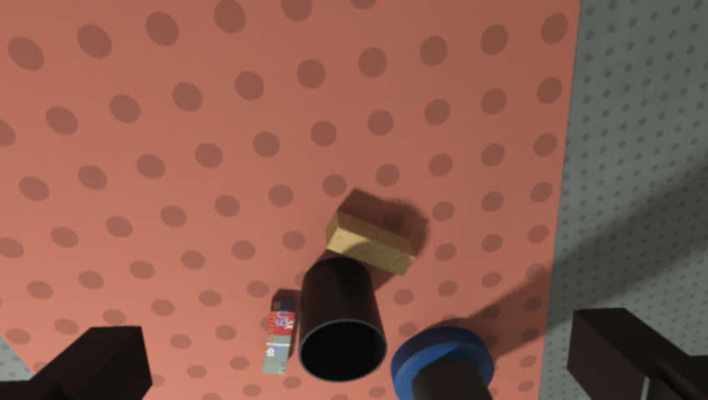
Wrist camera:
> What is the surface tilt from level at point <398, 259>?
around 0°
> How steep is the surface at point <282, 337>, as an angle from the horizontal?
around 0°
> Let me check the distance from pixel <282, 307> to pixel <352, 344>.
around 5.8 centimeters
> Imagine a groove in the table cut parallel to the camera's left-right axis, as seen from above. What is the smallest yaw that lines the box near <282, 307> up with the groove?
around 79°
